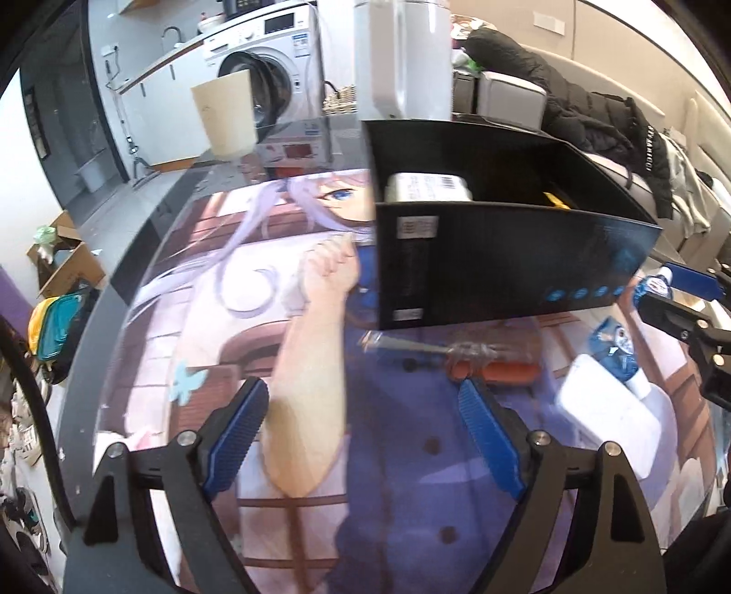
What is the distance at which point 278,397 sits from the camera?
123mm

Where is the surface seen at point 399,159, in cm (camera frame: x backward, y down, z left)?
(-18.0, -10.3, -2.5)

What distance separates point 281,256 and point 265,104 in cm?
120.7

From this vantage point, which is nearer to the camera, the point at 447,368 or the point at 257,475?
the point at 257,475

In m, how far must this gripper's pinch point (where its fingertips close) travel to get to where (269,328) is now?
0.059

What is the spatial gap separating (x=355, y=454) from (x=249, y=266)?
0.455ft

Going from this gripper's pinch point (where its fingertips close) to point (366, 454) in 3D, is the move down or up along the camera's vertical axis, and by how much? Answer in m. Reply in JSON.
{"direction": "down", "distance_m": 0.028}

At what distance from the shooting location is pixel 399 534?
3.26 inches

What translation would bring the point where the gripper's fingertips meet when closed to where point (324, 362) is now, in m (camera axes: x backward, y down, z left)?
(-0.004, -0.006, 0.019)

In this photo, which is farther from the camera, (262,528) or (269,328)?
(269,328)

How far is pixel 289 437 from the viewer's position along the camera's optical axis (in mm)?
111

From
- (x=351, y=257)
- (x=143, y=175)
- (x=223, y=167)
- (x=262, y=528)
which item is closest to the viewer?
(x=262, y=528)

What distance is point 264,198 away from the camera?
240 millimetres

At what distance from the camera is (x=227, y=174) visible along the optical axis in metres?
0.297

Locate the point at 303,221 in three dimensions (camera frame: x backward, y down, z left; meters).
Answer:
(-0.210, -0.065, 0.047)

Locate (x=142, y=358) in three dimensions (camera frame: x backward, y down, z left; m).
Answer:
(-0.136, 0.035, 0.142)

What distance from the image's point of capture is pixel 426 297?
12.4 centimetres

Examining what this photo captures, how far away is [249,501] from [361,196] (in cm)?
22.9

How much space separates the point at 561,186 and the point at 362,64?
282mm

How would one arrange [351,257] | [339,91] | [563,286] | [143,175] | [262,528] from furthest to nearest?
[143,175] > [339,91] > [351,257] > [563,286] > [262,528]

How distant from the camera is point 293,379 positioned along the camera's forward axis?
129 millimetres

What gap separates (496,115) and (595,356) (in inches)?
33.05

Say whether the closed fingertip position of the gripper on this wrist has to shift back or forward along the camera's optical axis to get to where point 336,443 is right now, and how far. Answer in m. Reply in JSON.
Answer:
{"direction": "back", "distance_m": 0.021}

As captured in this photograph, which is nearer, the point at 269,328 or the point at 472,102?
the point at 269,328

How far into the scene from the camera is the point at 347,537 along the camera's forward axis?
83 millimetres

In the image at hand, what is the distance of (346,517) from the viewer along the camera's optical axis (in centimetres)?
8.8

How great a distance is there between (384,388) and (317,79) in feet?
4.045
